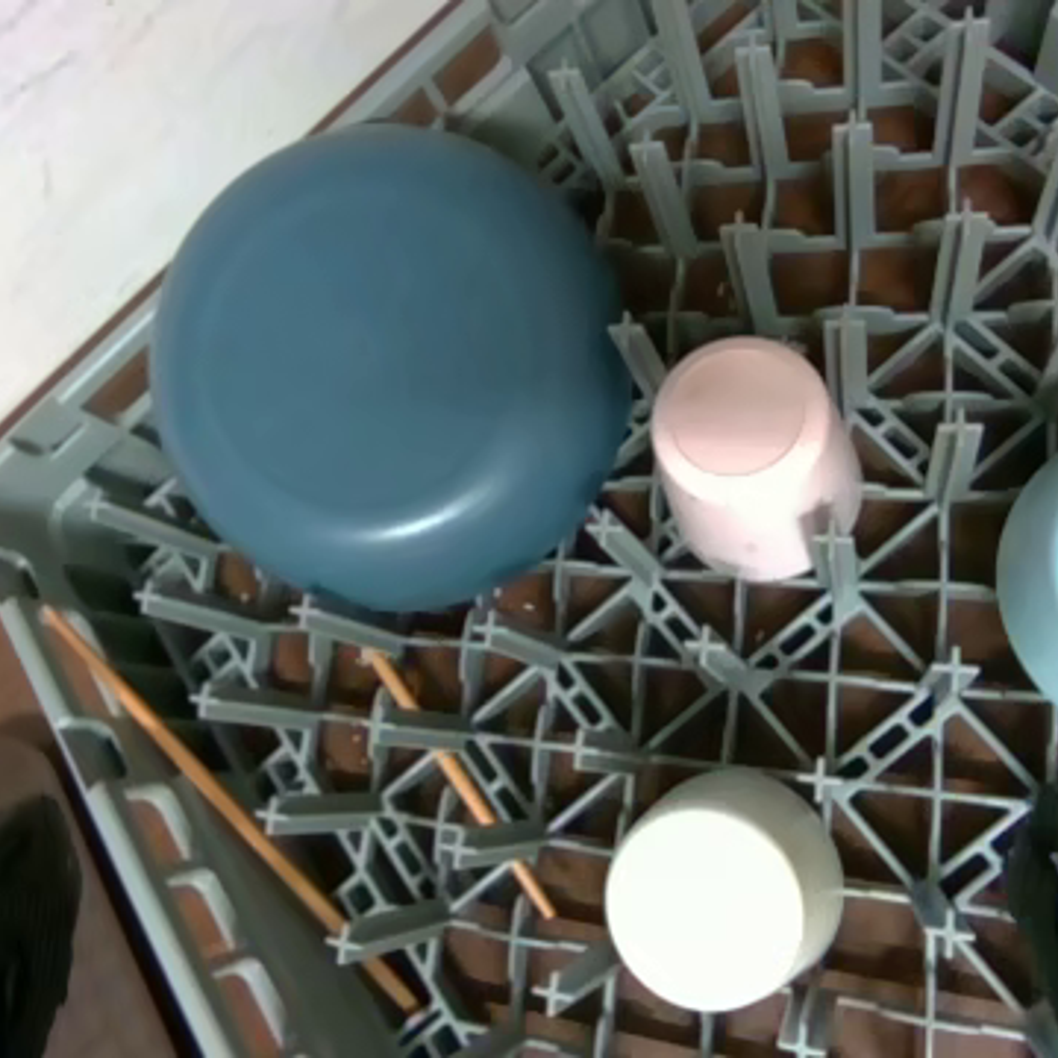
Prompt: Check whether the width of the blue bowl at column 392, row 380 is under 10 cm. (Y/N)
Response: N

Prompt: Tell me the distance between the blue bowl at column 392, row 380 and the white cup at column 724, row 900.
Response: 208 mm

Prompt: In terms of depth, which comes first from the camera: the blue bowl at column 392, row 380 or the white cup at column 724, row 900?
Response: the white cup

